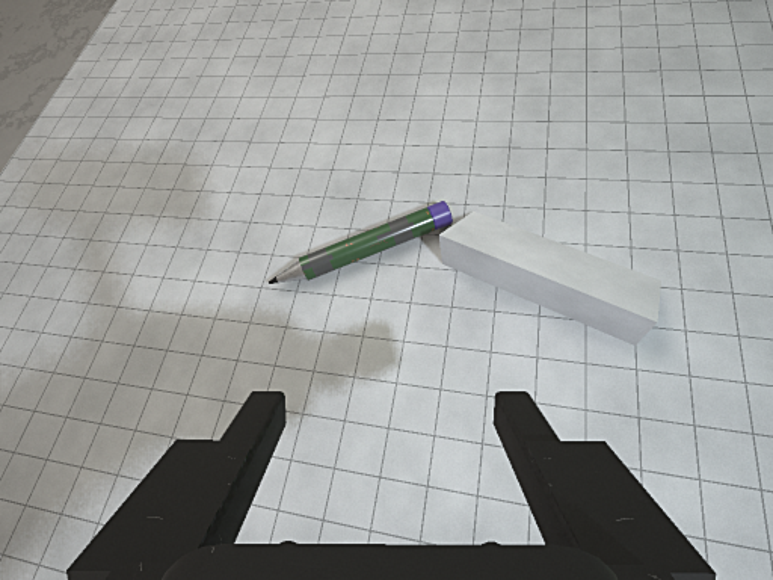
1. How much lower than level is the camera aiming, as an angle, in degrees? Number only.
62
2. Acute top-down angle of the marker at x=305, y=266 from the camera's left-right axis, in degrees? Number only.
20
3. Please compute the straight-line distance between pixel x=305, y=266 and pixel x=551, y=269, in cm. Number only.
16.6
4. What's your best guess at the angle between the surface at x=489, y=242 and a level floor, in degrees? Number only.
37
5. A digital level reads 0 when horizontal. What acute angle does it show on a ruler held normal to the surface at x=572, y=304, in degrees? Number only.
0
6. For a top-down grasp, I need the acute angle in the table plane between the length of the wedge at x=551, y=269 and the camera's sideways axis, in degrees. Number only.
31
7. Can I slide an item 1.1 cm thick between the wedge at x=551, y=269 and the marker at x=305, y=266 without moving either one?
No
